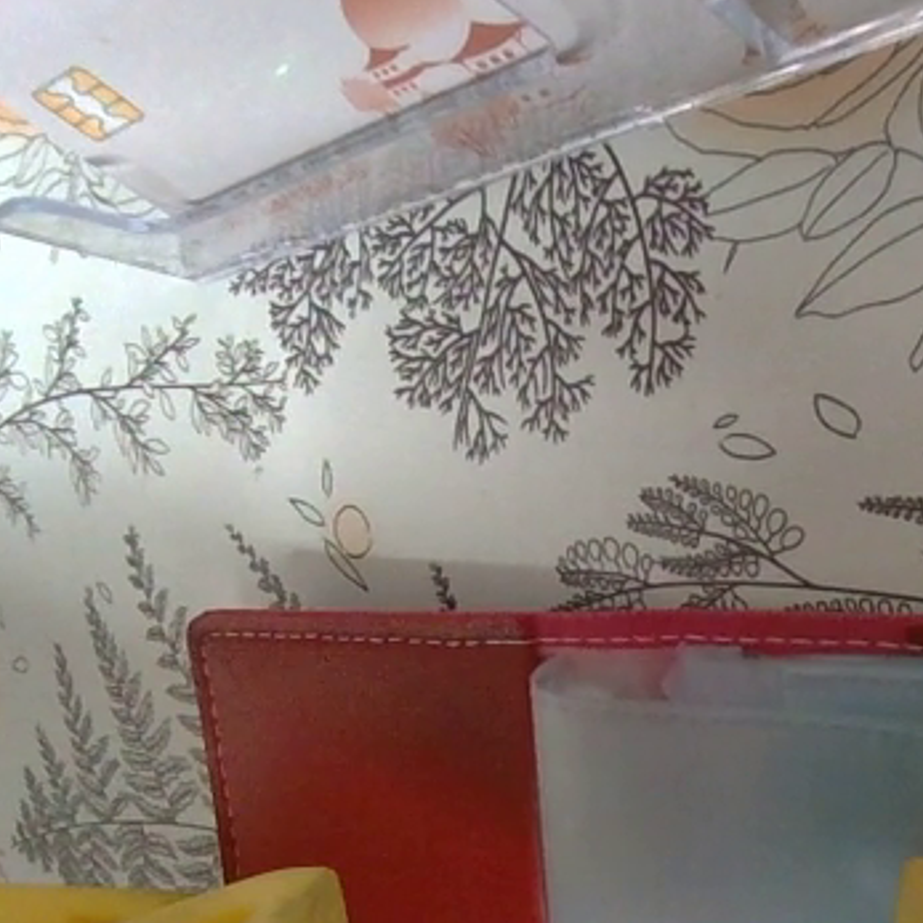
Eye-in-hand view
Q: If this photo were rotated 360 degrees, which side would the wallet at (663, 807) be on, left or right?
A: right
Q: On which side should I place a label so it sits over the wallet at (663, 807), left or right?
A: right
